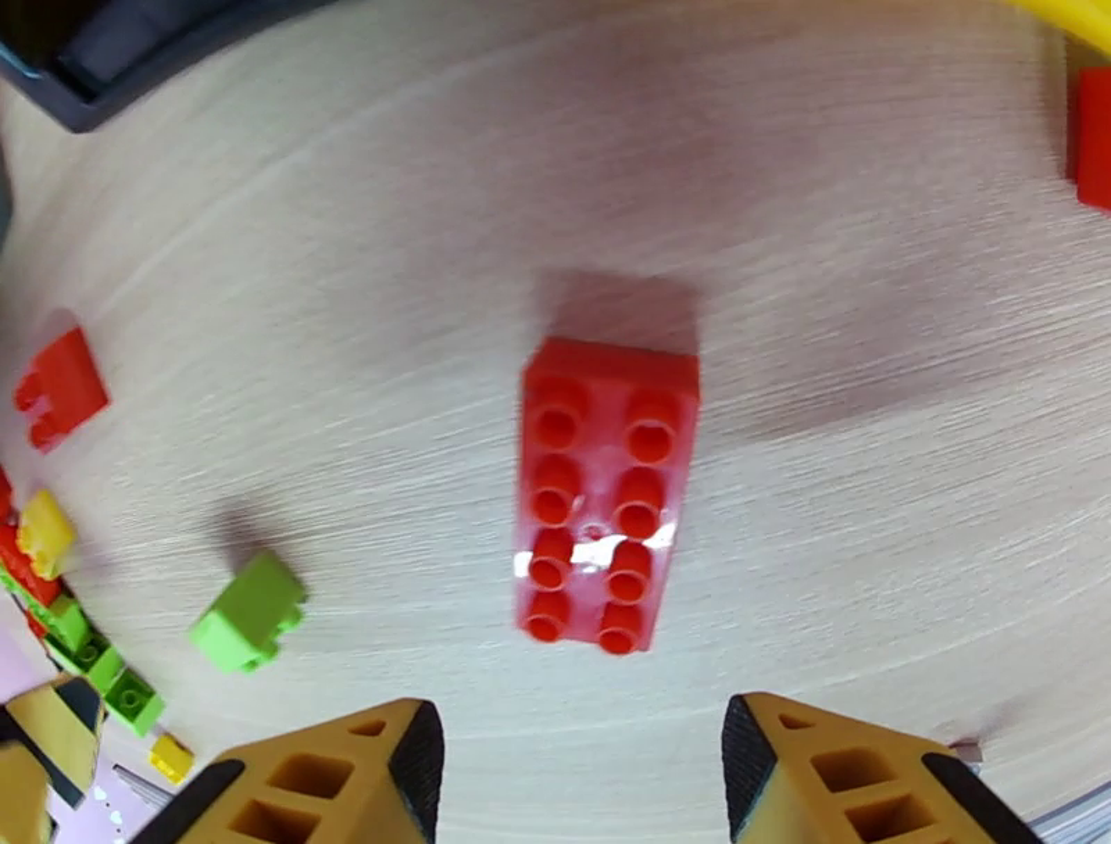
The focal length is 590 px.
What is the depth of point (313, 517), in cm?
15.3
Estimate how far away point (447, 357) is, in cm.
12.4
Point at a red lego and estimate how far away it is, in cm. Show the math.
Position in the image: (607, 411)
Endpoints: (519, 487), (680, 508)
Size in pixels = √((680 - 519)² + (508 - 487)²) = 162 px
Actual size ≈ 3.0 cm
Distance from the camera = focal length × actual size / size in pixels = 590 × 3.0 / 162 = 10.9 cm
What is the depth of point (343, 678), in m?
0.188
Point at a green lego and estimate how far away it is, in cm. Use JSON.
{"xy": [236, 630], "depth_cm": 14.0}
